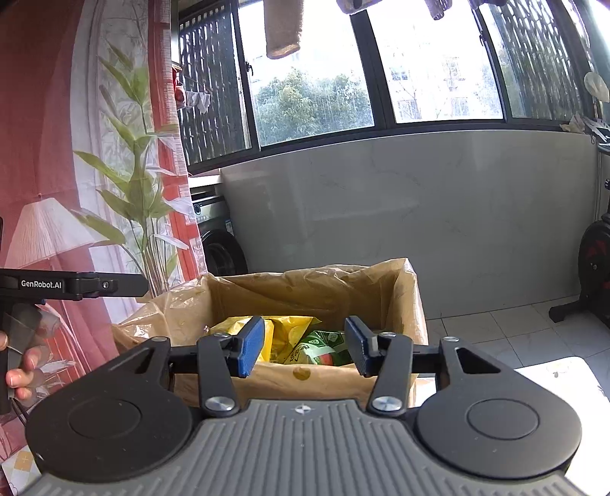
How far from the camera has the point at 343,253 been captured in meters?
1.467

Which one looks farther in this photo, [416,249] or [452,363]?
[416,249]

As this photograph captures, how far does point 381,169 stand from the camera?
1.299 m

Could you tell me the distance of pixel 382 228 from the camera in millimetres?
1380

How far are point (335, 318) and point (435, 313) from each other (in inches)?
51.47

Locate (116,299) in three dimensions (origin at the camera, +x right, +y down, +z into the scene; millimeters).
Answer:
(-447, 113, 573)

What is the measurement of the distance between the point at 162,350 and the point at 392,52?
66.68 inches

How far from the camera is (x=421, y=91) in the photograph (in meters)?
1.262

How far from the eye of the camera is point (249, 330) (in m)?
0.109

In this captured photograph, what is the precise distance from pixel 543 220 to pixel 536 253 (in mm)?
187

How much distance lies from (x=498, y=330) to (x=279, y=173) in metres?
1.401

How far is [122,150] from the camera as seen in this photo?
0.592 m

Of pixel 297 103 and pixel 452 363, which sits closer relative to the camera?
pixel 452 363

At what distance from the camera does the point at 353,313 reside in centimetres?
34.9

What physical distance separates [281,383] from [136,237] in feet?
2.088

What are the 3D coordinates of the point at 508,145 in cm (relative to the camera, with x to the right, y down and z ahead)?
(103.9, -53.9, 108.5)

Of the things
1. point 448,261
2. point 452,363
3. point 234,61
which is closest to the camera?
point 452,363

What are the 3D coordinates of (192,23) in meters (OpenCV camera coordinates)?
(-0.799, -1.657, 1.457)

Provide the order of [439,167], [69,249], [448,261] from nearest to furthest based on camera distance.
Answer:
[69,249] → [439,167] → [448,261]

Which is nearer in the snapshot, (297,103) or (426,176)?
(426,176)

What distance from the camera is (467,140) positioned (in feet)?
3.754

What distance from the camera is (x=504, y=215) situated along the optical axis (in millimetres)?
1185

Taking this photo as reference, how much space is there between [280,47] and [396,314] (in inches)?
46.86
